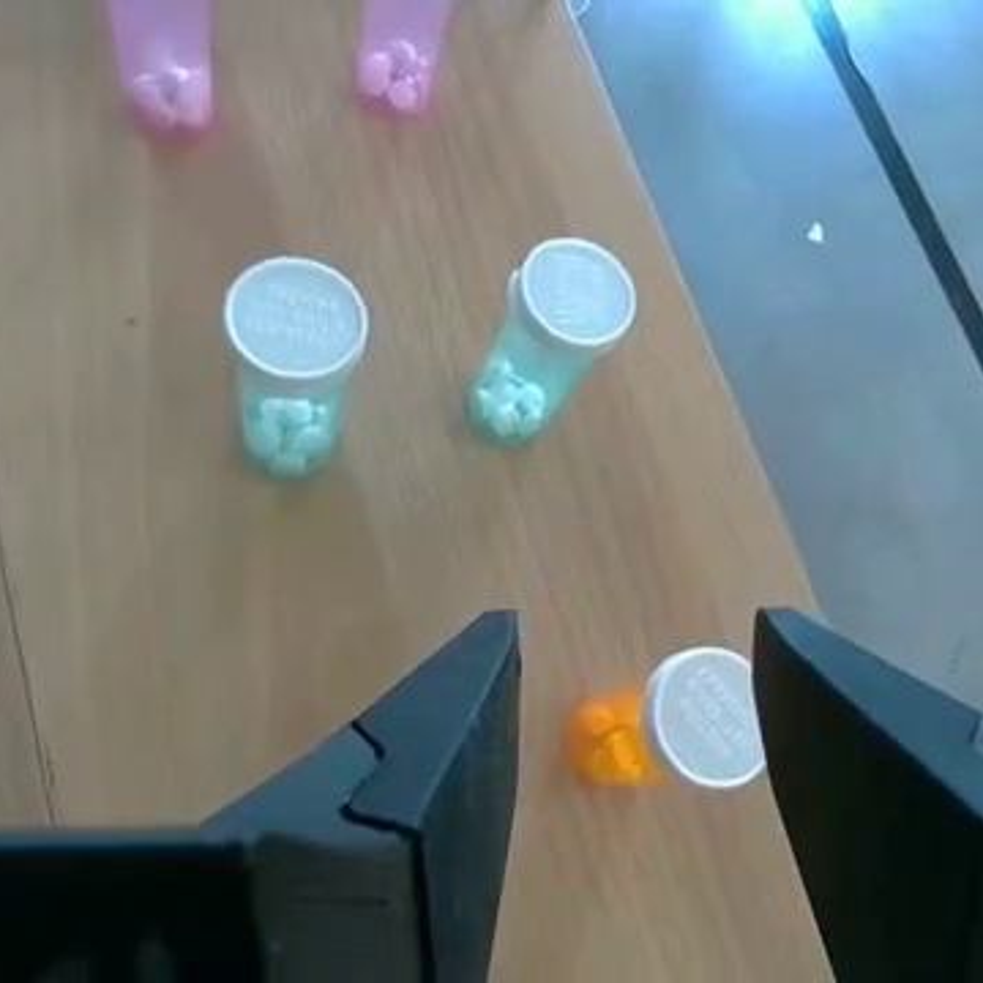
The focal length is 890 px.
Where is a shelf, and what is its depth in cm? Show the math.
Position in the image: (440, 547)
Edges: (10, 559), (738, 415)
Size in pixels = sqrt((738 - 10)^2 + (559 - 415)^2) = 742 px
Actual size ≈ 19.4 cm
Distance = focal length * actual size / size in pixels = 890 * 19.4 / 742 = 23.3 cm
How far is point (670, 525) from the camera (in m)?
0.248
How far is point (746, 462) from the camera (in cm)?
26.4
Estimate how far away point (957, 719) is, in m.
0.075
